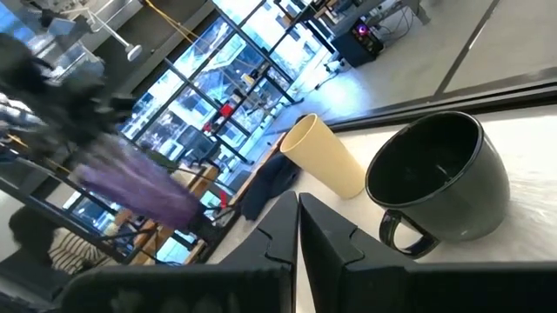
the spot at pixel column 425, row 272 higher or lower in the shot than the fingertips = Lower.
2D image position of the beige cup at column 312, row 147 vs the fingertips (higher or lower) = Higher.
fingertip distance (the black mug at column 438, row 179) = 24.3 cm.
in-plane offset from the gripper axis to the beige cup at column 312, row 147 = 3.7 cm right, 7.5 cm down.
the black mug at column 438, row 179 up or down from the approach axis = Down.
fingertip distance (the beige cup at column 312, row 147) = 30.1 cm.
